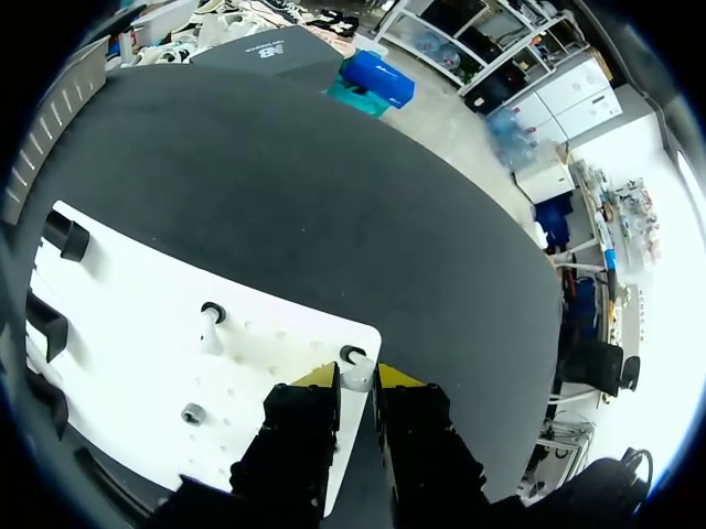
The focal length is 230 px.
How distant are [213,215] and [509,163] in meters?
2.613

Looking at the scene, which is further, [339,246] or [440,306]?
[440,306]

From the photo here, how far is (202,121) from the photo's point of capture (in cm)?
12.3

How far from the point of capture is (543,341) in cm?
25.9

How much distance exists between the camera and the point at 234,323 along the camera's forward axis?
0.364 feet

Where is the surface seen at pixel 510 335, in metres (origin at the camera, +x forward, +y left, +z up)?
(0.217, -0.173, -0.067)

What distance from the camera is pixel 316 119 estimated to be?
0.536 feet

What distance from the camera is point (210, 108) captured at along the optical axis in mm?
126

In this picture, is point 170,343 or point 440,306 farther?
point 440,306

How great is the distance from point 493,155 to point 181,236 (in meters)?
2.575

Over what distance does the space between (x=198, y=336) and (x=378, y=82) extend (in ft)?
3.701

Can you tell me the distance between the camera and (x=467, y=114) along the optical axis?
1.850 metres

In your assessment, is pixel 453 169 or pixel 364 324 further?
pixel 453 169

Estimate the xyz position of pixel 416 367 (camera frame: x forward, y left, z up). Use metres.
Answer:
(0.159, -0.043, -0.067)

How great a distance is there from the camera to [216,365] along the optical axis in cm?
10.2

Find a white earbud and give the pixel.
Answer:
[355, 371]

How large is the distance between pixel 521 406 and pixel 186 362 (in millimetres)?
357

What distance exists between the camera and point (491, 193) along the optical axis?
1620mm
